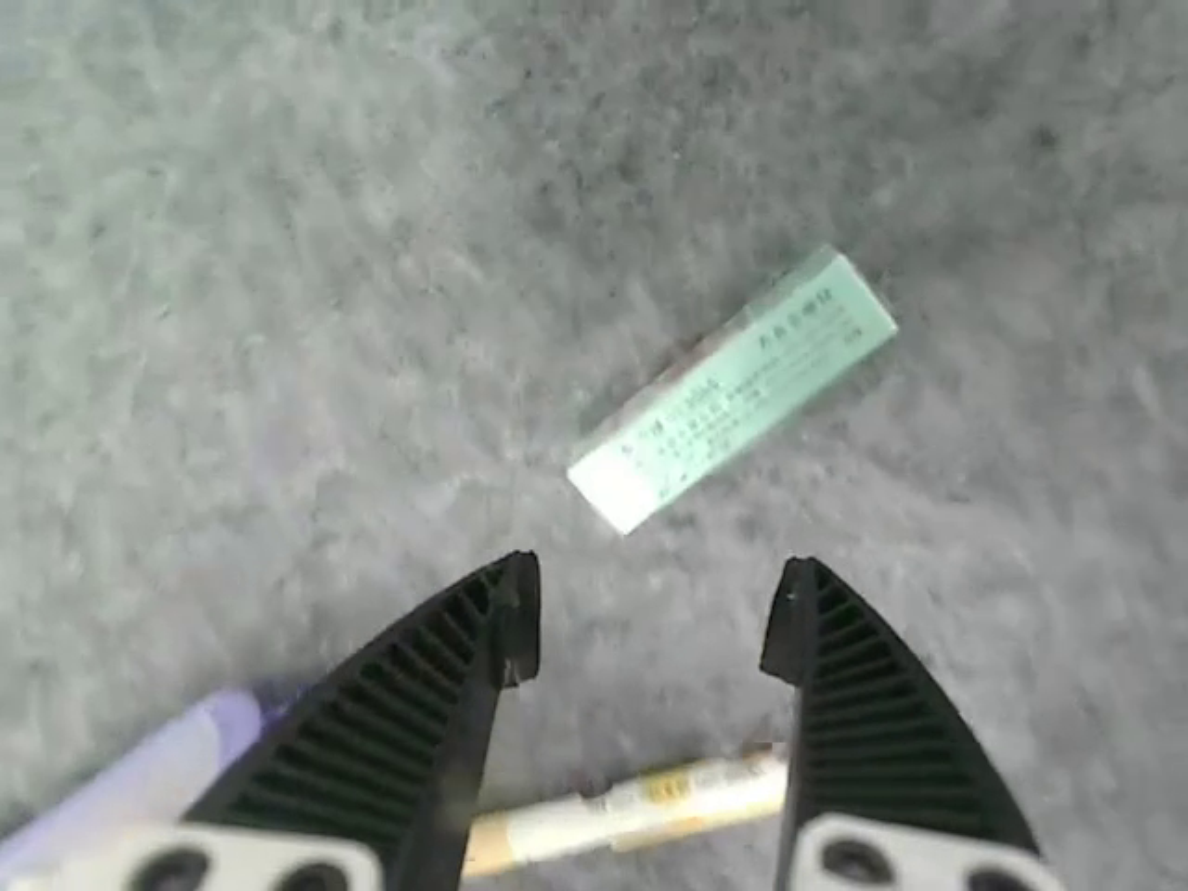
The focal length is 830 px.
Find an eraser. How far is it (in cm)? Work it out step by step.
Pixel: (734, 390)
Opposite edges: (584, 496), (866, 282)
Apparent span = sqrt((866 - 584)**2 + (496 - 282)**2) = 354 px
Actual span ~ 6.0 cm
Distance = focal length * actual span / apparent span = 830 * 6.0 / 354 = 14.1 cm
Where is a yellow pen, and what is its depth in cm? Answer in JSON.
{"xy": [622, 810], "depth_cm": 17.5}
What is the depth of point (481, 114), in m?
0.15
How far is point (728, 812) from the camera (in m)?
0.17
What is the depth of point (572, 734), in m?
0.18
